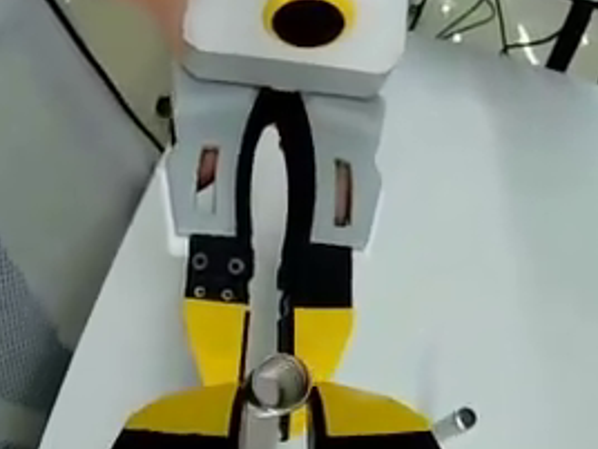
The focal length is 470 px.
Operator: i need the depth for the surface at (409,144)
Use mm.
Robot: About 401 mm from the camera.
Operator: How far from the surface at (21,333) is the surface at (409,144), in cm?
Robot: It's about 33.4 cm.
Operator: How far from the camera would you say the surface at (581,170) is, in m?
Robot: I'd say 0.414 m.
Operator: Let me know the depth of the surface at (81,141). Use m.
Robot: Depth: 0.286 m.
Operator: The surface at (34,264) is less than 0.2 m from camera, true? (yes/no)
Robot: No
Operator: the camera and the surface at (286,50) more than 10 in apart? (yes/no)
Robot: No
